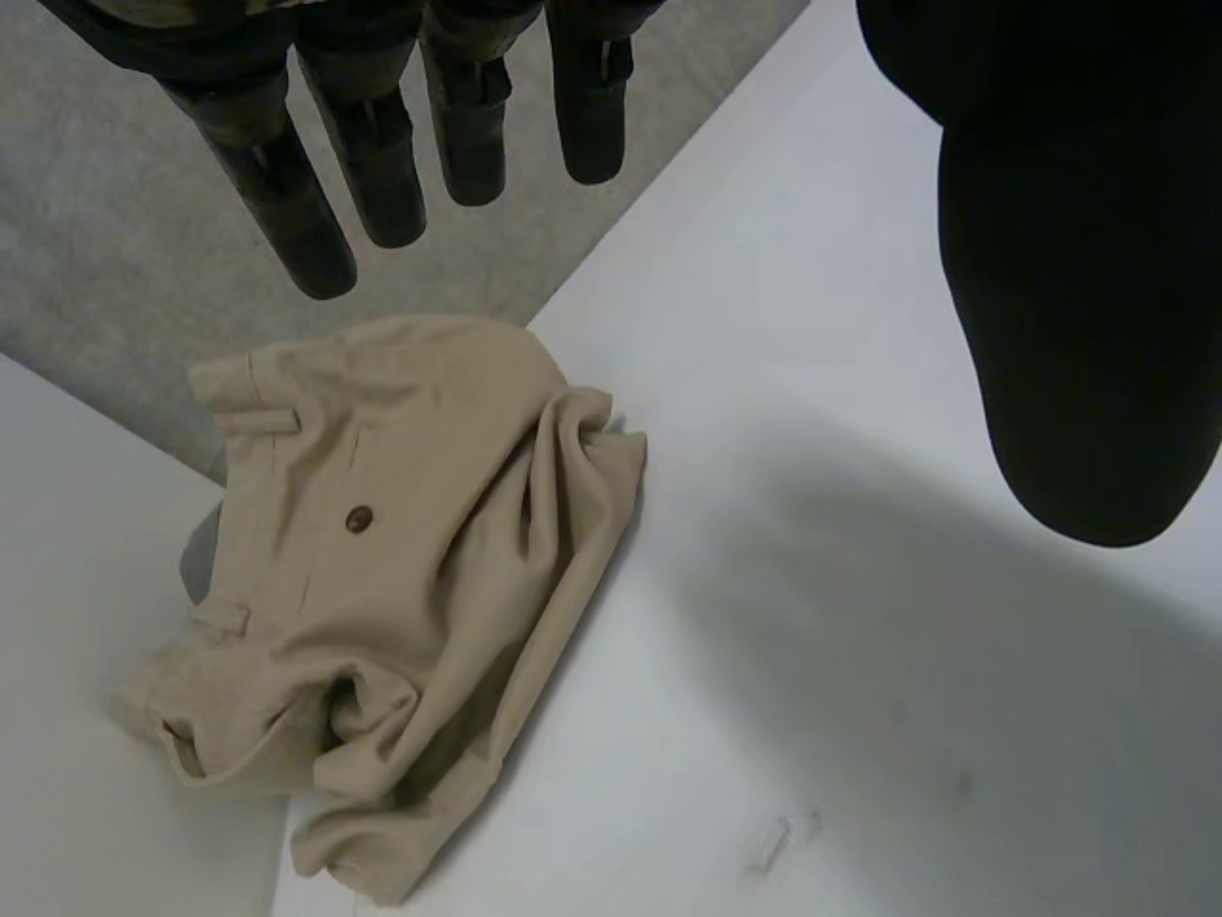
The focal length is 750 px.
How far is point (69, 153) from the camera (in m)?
0.57
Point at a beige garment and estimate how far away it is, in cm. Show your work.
Location: (430, 497)
Edge pixels: (235, 786), (477, 322)
Size in pixels = √((477 - 235)² + (786 - 322)²) = 523 px
Real size ≈ 26.7 cm
Depth = focal length × real size / size in pixels = 750 × 26.7 / 523 = 38.3 cm
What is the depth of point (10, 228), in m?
0.58
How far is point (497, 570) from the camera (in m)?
0.31
